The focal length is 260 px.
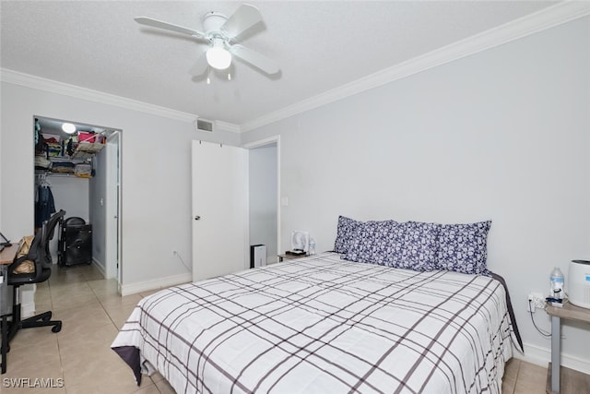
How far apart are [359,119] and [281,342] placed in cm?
247

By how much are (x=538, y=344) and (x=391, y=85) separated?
2.44 m

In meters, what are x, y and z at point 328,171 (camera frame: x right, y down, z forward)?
(0.41, -0.32, 3.17)

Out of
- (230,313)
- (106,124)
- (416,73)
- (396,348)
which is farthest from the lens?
(106,124)

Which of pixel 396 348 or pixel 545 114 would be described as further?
pixel 545 114

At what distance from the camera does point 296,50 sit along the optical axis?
2.23 meters

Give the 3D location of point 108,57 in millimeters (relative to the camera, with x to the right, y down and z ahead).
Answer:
(-1667, -1243, 2311)

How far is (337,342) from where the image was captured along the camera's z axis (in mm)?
978

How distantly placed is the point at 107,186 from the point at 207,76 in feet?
9.00

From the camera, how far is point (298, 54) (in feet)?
7.56

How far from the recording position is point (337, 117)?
10.1 feet

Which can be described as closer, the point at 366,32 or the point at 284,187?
the point at 366,32

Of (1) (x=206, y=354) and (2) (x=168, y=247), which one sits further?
(2) (x=168, y=247)

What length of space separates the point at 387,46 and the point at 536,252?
1946mm

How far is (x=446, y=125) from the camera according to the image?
2250mm

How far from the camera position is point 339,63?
2.46 m

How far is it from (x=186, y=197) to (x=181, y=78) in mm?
1796

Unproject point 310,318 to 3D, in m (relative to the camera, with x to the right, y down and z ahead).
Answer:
(0.07, 0.55, 1.18)

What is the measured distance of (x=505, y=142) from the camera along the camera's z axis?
1962 mm

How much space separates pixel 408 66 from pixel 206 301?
259 cm

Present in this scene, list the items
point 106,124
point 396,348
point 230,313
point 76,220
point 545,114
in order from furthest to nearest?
point 76,220, point 106,124, point 545,114, point 230,313, point 396,348

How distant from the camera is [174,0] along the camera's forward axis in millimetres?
1652

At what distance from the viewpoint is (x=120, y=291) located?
11.1 ft
